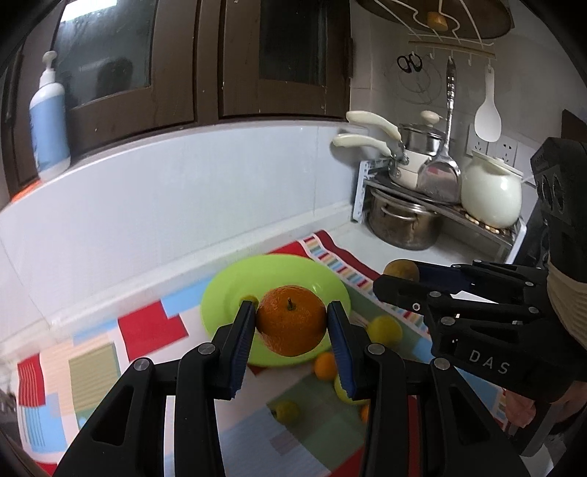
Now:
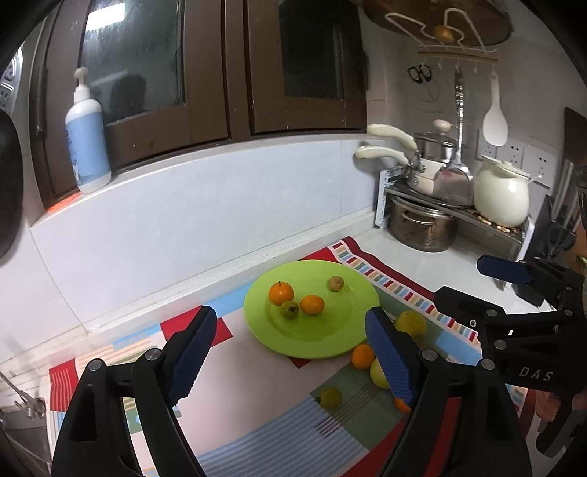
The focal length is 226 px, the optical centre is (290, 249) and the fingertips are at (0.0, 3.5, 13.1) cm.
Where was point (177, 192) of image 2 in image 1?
[138, 177]
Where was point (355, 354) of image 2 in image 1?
[318, 363]
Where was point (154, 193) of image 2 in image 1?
[110, 179]
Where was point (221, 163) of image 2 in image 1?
[184, 147]
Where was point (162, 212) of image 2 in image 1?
[119, 199]
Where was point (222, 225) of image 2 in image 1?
[182, 214]
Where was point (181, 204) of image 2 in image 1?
[141, 190]
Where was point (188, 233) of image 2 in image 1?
[146, 222]
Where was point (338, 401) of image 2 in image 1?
[297, 415]
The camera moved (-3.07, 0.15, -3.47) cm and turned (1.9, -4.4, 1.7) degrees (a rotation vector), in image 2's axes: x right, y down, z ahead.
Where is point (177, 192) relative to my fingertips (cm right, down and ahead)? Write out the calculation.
In image 1: (138, 177)
Lens distortion: too large to triangulate
Estimated depth ≈ 29.1 cm
Right of the camera ≈ -16.4 cm
Down from the camera ≈ -8.2 cm
Offset = (right, down, depth) - fingertips = (-16.4, -8.2, 29.1) - (0.0, 3.5, 13.1) = (-16.4, -11.7, 16.0) cm
Between the fingers? no
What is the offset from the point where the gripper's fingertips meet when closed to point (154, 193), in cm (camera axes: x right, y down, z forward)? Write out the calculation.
In image 1: (110, 179)
Lens distortion: too large to triangulate
Estimated depth ≈ 26.9 cm
Right of the camera ≈ -19.2 cm
Down from the camera ≈ -7.8 cm
Offset = (right, down, depth) - fingertips = (-19.2, -7.8, 26.9) - (0.0, 3.5, 13.1) = (-19.2, -11.3, 13.8) cm
Between the fingers? no
